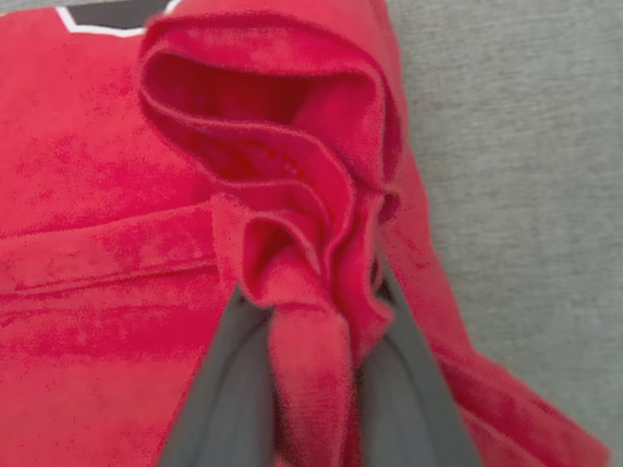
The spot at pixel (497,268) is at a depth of 14.5 cm.
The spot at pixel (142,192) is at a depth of 15.2 cm.
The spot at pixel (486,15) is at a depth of 15.3 cm.
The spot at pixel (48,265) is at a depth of 14.9 cm.
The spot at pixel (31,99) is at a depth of 15.9 cm.
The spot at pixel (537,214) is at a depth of 14.5 cm.
